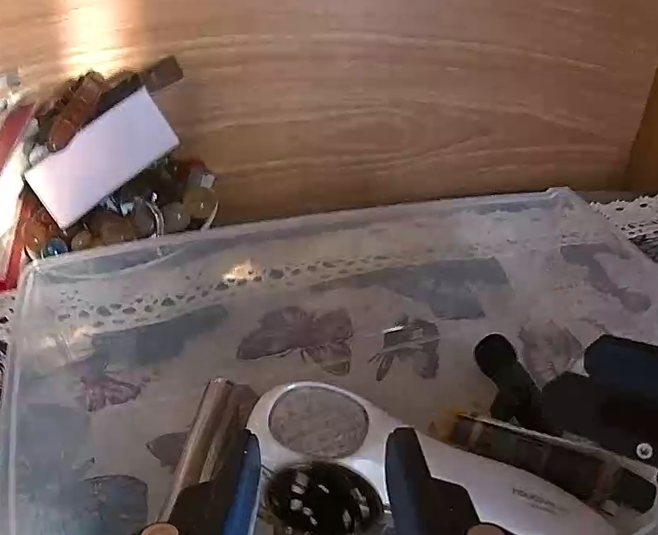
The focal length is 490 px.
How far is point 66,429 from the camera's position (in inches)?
7.08

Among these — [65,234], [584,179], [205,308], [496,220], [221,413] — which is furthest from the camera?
[584,179]

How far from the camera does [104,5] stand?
0.740 feet

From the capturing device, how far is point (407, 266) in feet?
0.947

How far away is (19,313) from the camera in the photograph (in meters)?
0.137

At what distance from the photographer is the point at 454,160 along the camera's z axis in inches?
14.59

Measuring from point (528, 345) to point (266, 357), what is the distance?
139mm

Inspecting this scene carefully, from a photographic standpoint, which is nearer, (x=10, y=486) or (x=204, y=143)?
(x=10, y=486)

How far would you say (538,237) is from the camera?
12.91 inches

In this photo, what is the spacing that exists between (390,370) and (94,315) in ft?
0.465

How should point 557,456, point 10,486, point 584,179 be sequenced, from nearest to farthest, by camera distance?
point 10,486, point 557,456, point 584,179

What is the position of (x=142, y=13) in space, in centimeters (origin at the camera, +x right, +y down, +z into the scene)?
(-10.3, -14.6, 23.7)

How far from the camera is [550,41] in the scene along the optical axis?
0.327 meters

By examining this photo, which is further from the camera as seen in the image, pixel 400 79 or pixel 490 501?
pixel 400 79

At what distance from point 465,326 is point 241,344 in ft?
0.387

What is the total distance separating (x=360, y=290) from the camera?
26.8cm

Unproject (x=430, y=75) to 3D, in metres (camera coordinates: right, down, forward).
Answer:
(0.070, -0.135, 0.320)

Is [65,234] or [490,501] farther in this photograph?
[65,234]

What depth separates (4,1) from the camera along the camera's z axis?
199 millimetres

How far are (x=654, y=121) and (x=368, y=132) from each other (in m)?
0.294

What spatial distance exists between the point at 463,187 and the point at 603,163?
0.167 m

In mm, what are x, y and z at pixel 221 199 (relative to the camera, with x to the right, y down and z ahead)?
(-72, -47, 324)

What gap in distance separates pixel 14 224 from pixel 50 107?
2.46 inches
